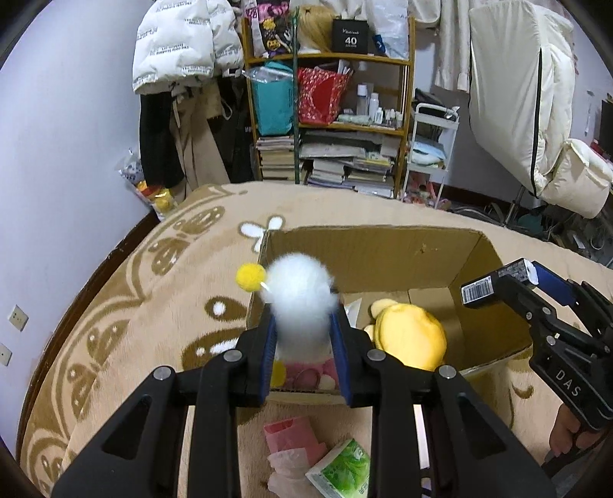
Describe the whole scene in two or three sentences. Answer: A black gripper holds something white and fluffy above a surface covered with a beige patterned blanket, where an open cardboard box holds a few soft-looking items. A second black robotic arm or gripper reaches in from the right, with part of a hand visible near it. Behind are a cluttered shelf, hanging clothes and a small white cart.
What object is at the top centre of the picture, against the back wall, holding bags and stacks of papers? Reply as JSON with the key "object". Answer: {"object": "shelving unit"}
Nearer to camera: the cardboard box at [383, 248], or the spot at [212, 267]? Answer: cardboard box at [383, 248]
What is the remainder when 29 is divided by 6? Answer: The remainder is 5.
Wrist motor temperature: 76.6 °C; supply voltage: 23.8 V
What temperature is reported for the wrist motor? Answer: 76.6 °C
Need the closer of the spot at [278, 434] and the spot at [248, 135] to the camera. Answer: spot at [278, 434]
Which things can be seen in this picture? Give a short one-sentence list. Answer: There are black grippers, a white fluffy toy, a cardboard box, a yellow plush, a patterned blanket, a shelf, hanging clothes and a white cart.
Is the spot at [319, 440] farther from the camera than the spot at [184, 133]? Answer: no
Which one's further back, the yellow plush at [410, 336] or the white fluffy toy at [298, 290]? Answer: yellow plush
